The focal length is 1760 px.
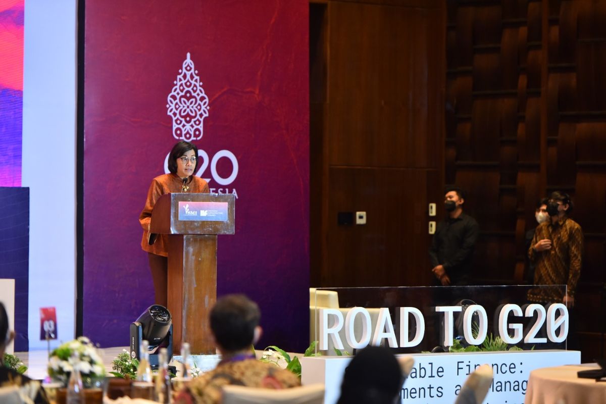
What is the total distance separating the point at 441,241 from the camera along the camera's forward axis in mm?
16042

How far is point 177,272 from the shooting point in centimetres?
1122

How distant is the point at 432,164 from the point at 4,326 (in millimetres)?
12774

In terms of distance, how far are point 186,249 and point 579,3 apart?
6.69 meters

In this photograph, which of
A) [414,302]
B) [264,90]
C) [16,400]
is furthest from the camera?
[264,90]

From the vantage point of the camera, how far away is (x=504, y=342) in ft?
34.8

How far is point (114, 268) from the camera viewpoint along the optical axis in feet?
47.8

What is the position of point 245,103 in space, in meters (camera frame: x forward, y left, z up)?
(15.79, 0.51, 0.88)

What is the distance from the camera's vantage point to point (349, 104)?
57.6ft

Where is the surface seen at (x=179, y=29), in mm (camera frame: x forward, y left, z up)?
(15177, 1062, 1484)

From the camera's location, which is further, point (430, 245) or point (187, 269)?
point (430, 245)

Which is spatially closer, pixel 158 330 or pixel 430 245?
pixel 158 330

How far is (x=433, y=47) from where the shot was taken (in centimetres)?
1826

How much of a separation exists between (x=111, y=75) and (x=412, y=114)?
14.7ft

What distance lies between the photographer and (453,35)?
1808cm

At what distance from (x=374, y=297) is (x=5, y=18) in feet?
17.2

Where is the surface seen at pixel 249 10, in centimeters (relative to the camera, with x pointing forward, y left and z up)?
(1579, 48, 171)

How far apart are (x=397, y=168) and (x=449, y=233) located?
2230mm

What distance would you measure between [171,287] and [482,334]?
217 cm

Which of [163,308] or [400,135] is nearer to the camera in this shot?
[163,308]

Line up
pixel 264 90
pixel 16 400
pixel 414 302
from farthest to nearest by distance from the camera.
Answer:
pixel 264 90 > pixel 414 302 > pixel 16 400

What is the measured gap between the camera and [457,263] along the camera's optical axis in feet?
51.9

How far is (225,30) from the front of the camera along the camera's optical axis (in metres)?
15.6
